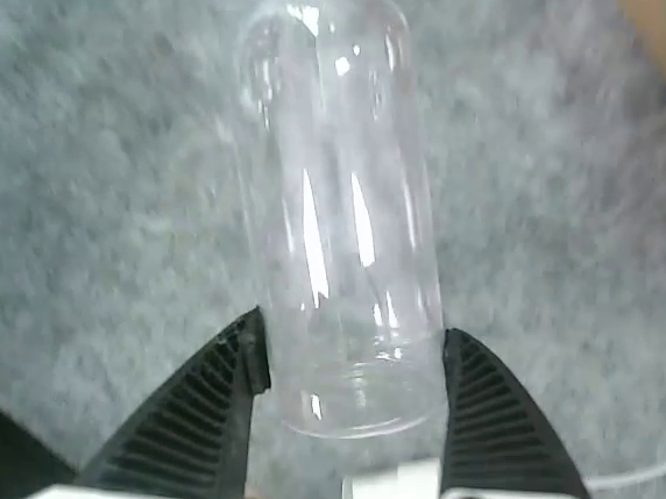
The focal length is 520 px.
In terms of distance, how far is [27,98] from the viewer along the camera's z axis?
0.538 ft

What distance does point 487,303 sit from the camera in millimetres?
188

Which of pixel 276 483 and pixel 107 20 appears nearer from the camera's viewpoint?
pixel 107 20

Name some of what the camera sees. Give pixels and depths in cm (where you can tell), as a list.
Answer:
- clear plastic bottle (338,183)
- brown cardboard box (664,21): 14.8 cm

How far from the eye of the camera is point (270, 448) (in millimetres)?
219

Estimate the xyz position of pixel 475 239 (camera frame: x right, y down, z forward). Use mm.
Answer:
(49, -4, 178)

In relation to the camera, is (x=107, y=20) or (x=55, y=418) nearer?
(x=107, y=20)

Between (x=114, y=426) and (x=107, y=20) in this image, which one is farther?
(x=114, y=426)

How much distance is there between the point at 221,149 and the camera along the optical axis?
16.8 centimetres

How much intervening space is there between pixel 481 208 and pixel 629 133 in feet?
0.164

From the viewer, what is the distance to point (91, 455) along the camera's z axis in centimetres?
22.4

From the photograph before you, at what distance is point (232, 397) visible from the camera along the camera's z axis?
0.107m

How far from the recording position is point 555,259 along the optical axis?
180mm

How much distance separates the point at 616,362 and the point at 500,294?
5.5 centimetres

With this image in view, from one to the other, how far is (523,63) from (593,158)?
0.127 ft

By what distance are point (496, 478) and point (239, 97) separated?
0.395ft

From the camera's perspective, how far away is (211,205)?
6.91 inches

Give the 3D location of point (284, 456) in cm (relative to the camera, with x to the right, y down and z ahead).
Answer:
(-2.0, 8.7, 22.0)
